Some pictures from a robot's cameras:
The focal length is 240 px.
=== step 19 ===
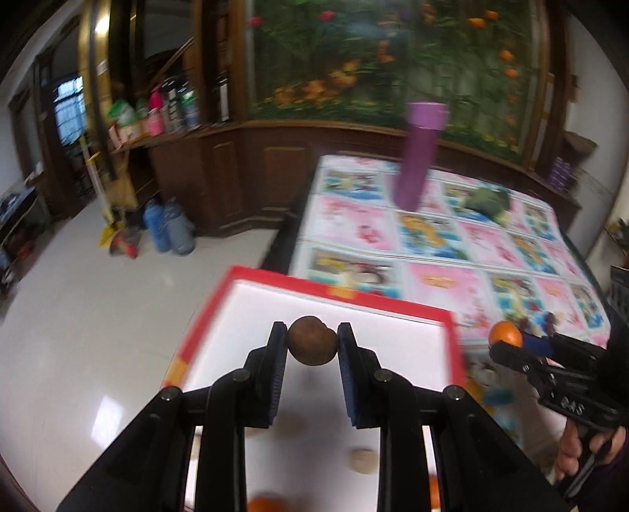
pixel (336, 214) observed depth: 40.9 cm
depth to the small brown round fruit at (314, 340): 11.3 cm
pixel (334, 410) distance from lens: 18.4 cm
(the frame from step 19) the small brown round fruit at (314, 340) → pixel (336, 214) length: 32.4 cm
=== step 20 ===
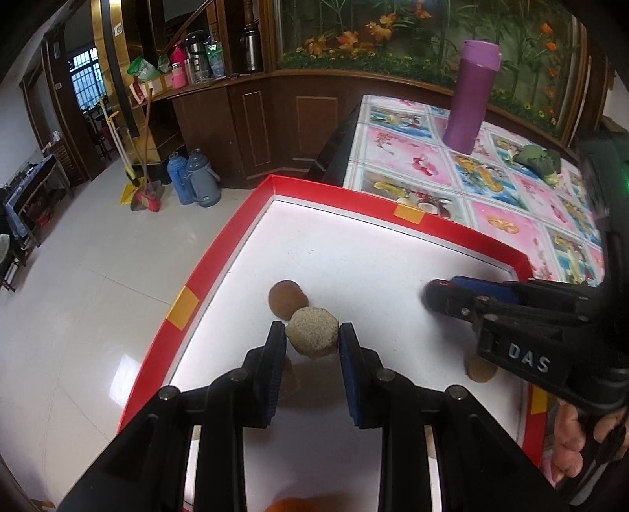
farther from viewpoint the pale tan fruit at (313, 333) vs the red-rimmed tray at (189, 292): The red-rimmed tray
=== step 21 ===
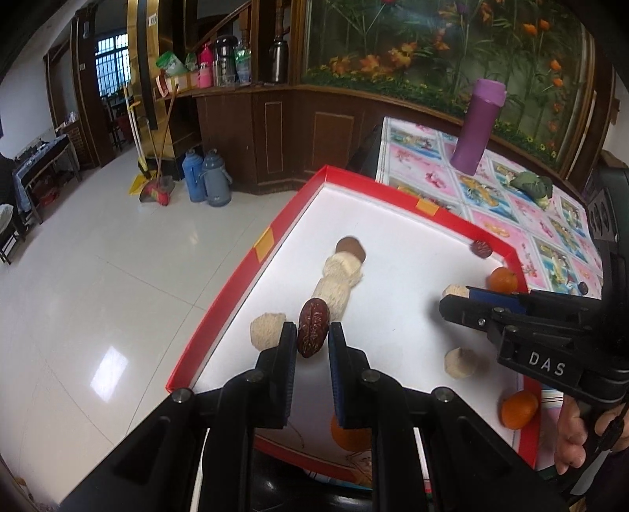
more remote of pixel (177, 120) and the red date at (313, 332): Pixel (177, 120)
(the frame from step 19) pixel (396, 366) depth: 21.8 cm
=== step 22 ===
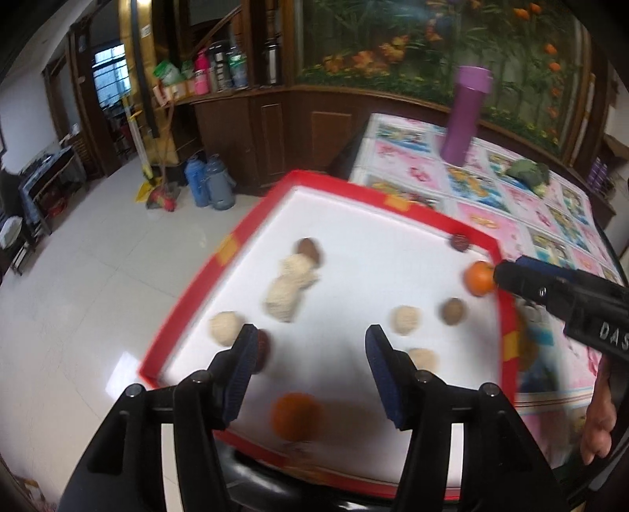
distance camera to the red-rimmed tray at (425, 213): 24.3 cm
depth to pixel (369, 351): 11.1 cm
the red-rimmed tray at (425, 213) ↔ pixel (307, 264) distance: 15.3 cm
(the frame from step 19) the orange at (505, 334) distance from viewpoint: 14.6 cm
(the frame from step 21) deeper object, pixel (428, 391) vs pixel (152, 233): Pixel (152, 233)
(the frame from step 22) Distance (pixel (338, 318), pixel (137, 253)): 161.1 cm
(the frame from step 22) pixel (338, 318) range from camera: 18.1 cm
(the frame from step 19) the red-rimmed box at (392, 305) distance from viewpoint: 25.1 cm
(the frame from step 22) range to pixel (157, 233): 139.7 cm
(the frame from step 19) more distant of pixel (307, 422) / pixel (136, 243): Pixel (136, 243)
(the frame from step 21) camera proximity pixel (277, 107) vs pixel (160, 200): Pixel (277, 107)
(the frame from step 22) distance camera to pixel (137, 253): 129.0 cm
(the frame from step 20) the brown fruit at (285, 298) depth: 13.8 cm
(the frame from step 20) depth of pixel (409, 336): 14.7 cm
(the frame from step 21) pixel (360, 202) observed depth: 26.4 cm
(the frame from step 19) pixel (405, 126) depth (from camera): 108.7 cm
